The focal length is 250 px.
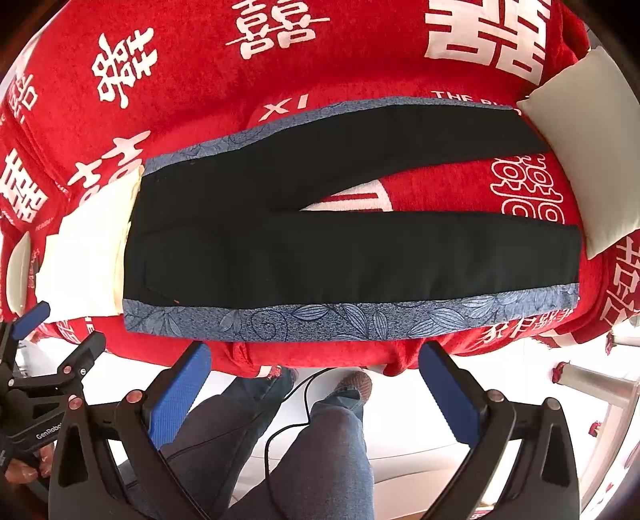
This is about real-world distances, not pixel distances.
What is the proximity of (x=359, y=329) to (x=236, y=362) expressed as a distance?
0.216 m

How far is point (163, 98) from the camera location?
14.43 inches

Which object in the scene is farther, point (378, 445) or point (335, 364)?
point (378, 445)

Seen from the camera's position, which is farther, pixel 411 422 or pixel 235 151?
pixel 411 422

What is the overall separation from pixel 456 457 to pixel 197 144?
52.36 inches

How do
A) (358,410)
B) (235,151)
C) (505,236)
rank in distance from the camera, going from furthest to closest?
(358,410)
(235,151)
(505,236)

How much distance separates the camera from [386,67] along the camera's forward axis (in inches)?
13.85

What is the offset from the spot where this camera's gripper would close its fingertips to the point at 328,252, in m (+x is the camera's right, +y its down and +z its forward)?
(0.016, -0.061, 0.174)

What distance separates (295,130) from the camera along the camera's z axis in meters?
0.380

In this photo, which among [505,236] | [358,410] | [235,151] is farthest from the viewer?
[358,410]

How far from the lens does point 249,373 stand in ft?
1.424

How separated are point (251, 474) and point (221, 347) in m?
0.890

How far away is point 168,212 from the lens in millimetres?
381

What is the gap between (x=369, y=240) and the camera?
0.982 feet

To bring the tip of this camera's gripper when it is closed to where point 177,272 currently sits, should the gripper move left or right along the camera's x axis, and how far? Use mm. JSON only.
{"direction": "left", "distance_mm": 220}

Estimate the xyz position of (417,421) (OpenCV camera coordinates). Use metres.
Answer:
(0.371, 0.539, 0.711)

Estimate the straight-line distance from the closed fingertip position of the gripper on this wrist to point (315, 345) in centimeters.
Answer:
22.9

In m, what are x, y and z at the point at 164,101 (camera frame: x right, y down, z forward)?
(-0.339, -0.383, 0.374)

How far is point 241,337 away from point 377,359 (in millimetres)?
207

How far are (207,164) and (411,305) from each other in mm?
423

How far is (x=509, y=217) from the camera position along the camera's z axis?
0.281 metres

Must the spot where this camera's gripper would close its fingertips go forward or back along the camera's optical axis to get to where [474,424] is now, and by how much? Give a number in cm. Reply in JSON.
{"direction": "back", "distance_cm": 7.2}

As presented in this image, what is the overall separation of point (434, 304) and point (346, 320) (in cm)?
11.6

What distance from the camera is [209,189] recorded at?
15.16 inches

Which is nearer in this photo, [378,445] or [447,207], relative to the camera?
[447,207]

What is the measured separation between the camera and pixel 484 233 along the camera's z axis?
28.1 centimetres

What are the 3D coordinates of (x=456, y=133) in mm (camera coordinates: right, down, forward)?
(244, -238, 324)
